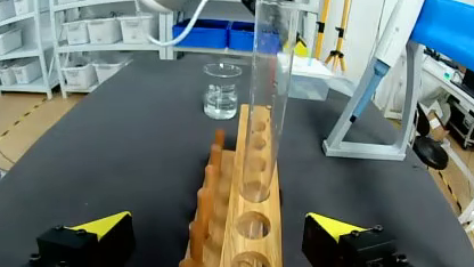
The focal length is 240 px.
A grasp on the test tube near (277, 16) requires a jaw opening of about 0.019 meters.
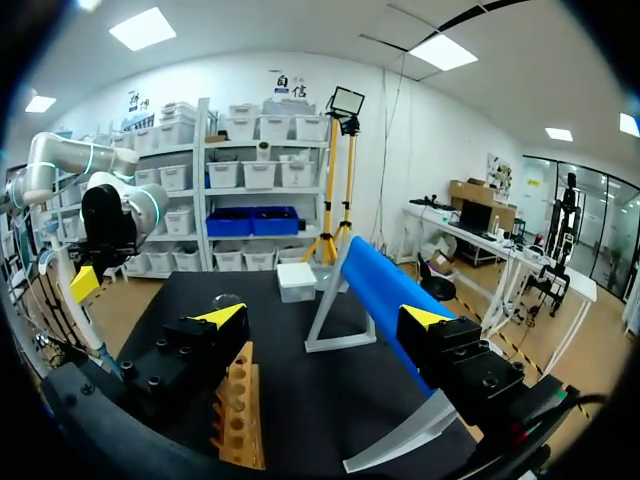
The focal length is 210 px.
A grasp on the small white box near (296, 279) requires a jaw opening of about 0.102 meters.
